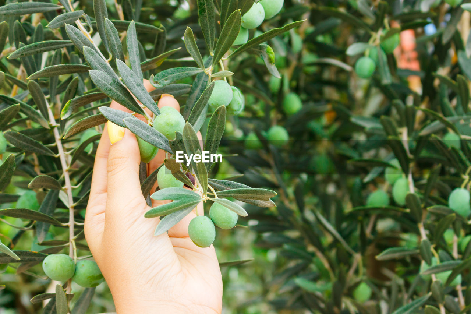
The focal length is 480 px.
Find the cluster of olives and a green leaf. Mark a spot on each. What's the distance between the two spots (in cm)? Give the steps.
Cluster of olives: pixel (72, 270), depth ≈ 35.6 cm
Green leaf: pixel (265, 36), depth ≈ 30.8 cm
Difference in the image plane ≈ 21.2 cm
Depth difference = 35.6 − 30.8 = 4.8 cm
Total distance = √(difference in the image plane² + depth difference²) = √(21.2² + 4.8²) = 21.7 cm
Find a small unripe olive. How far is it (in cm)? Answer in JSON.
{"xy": [169, 122], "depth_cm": 29.1}
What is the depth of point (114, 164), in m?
0.313
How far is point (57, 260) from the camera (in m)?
0.349
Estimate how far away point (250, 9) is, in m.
0.327
